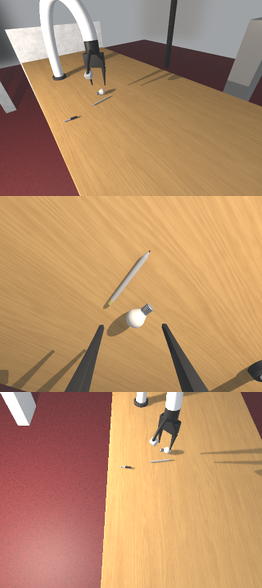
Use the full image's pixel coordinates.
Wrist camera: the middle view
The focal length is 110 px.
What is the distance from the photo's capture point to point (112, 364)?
30.6 centimetres

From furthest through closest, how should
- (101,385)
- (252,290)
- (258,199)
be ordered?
(101,385), (252,290), (258,199)

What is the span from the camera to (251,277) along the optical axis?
18.1 cm

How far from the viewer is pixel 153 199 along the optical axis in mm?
134

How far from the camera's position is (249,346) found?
265 mm

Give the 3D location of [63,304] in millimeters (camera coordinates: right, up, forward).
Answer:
(-133, -21, 210)

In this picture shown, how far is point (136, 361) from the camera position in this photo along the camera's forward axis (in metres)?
0.299

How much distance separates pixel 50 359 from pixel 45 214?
13.67 inches

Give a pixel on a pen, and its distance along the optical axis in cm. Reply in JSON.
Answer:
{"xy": [129, 278], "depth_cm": 17.3}

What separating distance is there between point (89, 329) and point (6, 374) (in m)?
0.356

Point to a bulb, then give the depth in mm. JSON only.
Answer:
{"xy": [138, 315], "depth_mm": 186}

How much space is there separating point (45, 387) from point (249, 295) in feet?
2.107

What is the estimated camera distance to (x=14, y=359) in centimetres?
29.9

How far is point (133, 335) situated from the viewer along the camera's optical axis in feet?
0.816

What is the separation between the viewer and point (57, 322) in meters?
0.231

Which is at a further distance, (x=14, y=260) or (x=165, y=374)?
(x=165, y=374)

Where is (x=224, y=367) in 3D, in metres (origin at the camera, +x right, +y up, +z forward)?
(0.272, -0.214, 0.310)

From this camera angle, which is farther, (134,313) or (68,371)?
(68,371)

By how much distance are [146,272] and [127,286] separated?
41 millimetres
